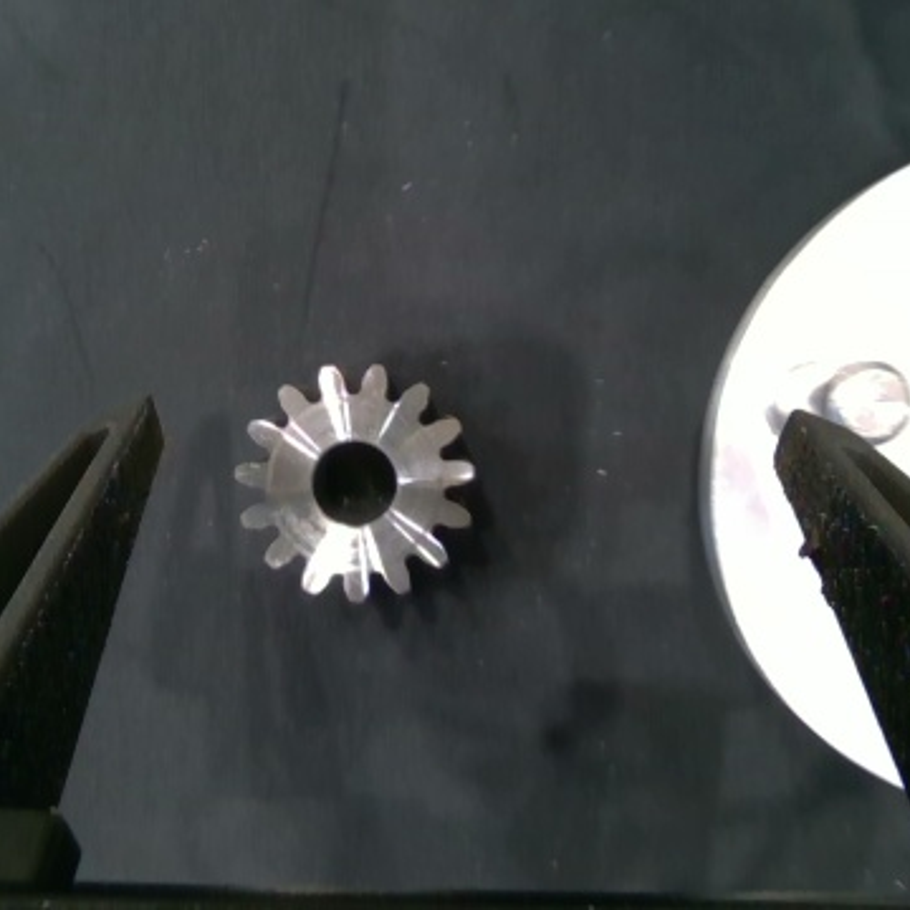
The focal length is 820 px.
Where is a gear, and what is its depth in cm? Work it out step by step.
Location: (355, 479)
Opposite edges: (243, 484), (461, 484)
Span in the image = 461 − 243 = 218 px
Actual span ≈ 3.8 cm
Distance = focal length × actual span ÷ span in the image = 820 × 3.8 ÷ 218 = 14.3 cm
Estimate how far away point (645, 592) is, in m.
0.171
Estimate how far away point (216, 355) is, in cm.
16.7
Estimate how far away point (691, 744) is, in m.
0.174
